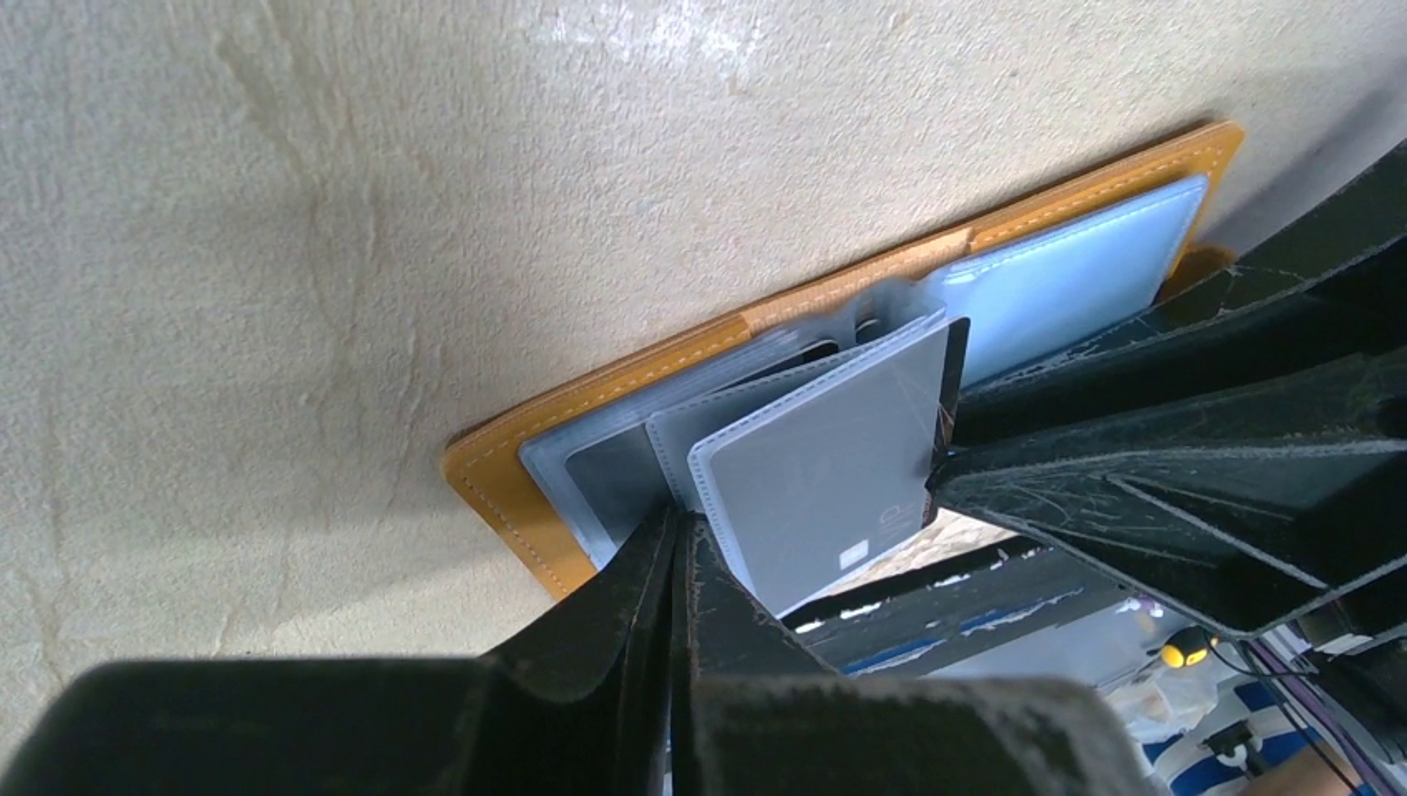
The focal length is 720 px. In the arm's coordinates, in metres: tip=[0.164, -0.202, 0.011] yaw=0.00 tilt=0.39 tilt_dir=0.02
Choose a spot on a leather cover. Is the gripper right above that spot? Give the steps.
Leather cover: pixel (485, 473)
Where the gripper would land: (660, 485)
Error right in the picture: about -0.033 m
Error up in the picture: about 0.026 m
Picture right, in the arm's axes = (cos(yaw), sin(yaw)) = (cos(0.00), sin(0.00)) = (1.000, 0.000)
Picture up, in the arm's axes = (-sin(yaw), cos(yaw)) = (0.000, 1.000)
Move = error right * picture right + error up * picture up = -0.033 * (1.000, 0.000) + 0.026 * (0.000, 1.000) = (-0.033, 0.026) m
Target = tip + move = (0.164, -0.202) + (-0.033, 0.026) = (0.131, -0.176) m
Distance to move = sqrt((-0.033)^2 + 0.026^2) = 0.042 m
Lined up (within 0.02 m)? 0.042 >= 0.02, so no
